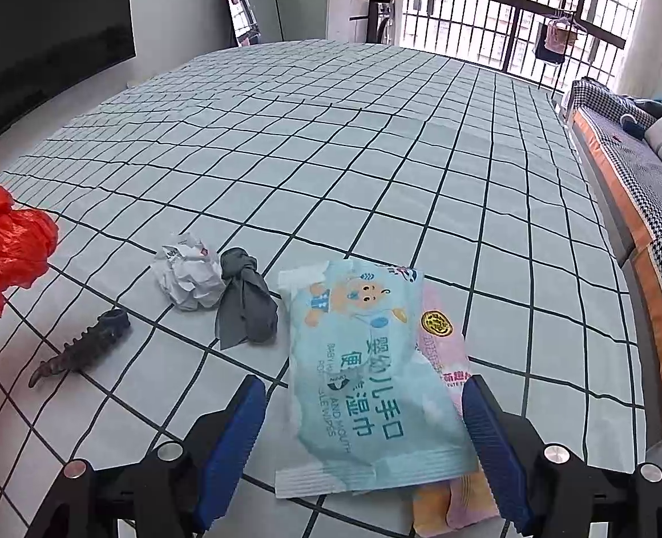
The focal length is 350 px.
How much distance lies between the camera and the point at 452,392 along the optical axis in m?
0.126

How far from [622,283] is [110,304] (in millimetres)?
356

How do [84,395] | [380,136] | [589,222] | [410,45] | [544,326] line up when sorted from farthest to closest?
1. [410,45]
2. [380,136]
3. [589,222]
4. [544,326]
5. [84,395]

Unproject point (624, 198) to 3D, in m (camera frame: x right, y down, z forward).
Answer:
(1.123, -0.311, 0.991)

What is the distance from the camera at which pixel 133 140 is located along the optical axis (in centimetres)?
36.0

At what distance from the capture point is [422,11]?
2826 mm

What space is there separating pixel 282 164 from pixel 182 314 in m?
0.165

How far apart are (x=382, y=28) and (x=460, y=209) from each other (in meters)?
3.098

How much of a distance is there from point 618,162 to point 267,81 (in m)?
1.525

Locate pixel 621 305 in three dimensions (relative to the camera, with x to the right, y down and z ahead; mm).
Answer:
(202, 21, 183)

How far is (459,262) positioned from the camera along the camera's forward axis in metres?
0.209

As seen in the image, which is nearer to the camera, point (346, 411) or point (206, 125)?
point (346, 411)

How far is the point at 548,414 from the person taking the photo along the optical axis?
0.136 m

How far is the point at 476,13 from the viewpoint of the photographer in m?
2.630

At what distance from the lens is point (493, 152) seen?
0.327 meters

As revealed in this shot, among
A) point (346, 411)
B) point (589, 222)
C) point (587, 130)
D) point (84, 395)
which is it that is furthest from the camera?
point (587, 130)

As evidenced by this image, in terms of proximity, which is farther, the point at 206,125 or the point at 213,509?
the point at 206,125

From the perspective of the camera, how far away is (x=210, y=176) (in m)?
0.284

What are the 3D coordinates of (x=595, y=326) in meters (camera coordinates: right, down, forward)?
(0.165, 0.033, 0.172)

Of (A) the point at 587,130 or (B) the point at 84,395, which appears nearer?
(B) the point at 84,395

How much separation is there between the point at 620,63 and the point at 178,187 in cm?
392.8

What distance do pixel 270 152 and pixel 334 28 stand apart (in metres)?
2.156

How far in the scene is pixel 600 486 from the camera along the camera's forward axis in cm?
5.2
